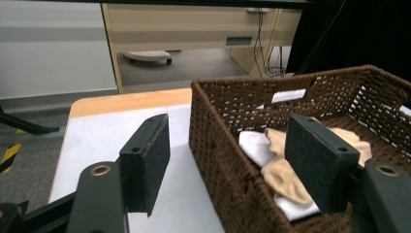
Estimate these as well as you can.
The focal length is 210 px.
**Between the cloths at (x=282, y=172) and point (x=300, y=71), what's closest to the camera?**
the cloths at (x=282, y=172)

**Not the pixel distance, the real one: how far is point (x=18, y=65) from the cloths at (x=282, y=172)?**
156 cm

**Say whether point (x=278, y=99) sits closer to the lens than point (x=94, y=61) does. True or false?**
true

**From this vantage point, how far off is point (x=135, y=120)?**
41 cm

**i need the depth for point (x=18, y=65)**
121 cm

